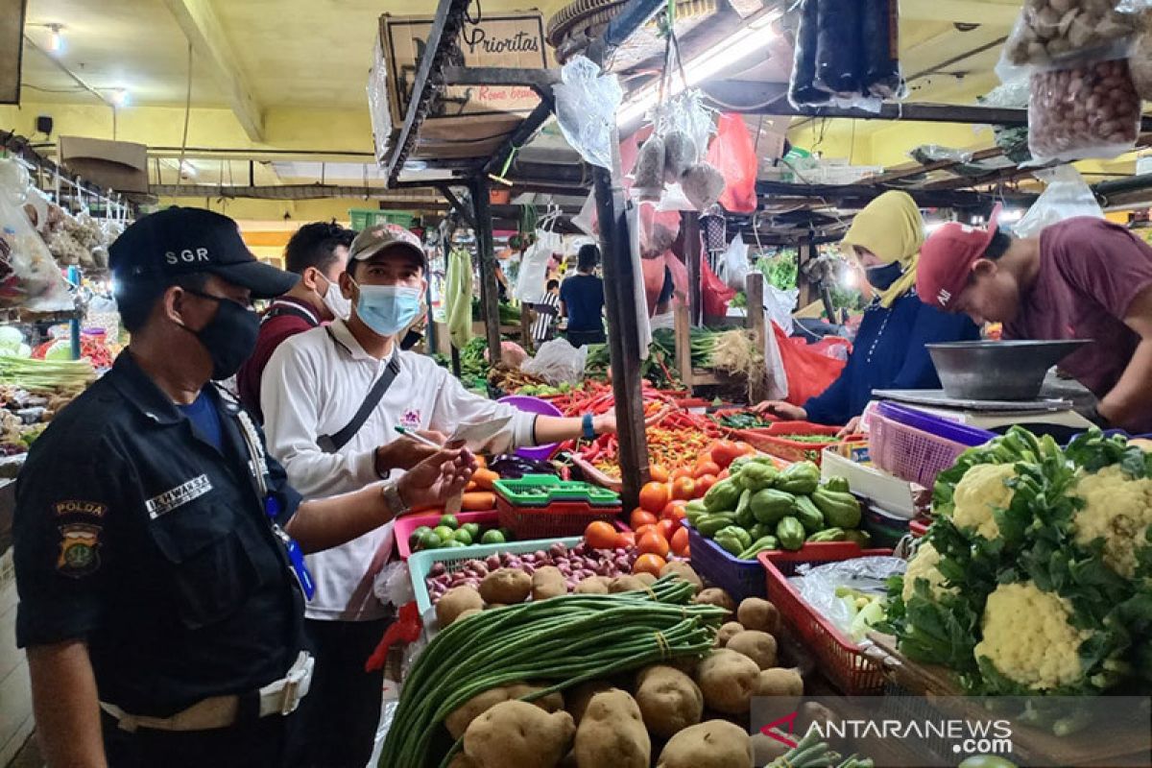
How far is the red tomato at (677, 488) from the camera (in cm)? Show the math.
Edges: (663, 486), (696, 486)
Physical size ≈ 14.6 cm
Size in the image = 696 − 663 = 33 px
Focal length ≈ 740 px
Depth = focal length × physical size / size in the image = 740 × 14.6 / 33 = 327.4 cm
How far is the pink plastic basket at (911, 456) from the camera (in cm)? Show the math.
Edges: (870, 416), (965, 450)
Physical size ≈ 29.7 cm
Size in the image = √((965 − 870)² + (450 − 416)²) = 101 px
Depth = focal length × physical size / size in the image = 740 × 29.7 / 101 = 217.6 cm
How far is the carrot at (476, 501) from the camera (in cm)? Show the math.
Edges: (462, 501), (495, 501)
Physical size ≈ 16.3 cm
Size in the image = 495 − 462 = 33 px
Depth = focal length × physical size / size in the image = 740 × 16.3 / 33 = 365.5 cm
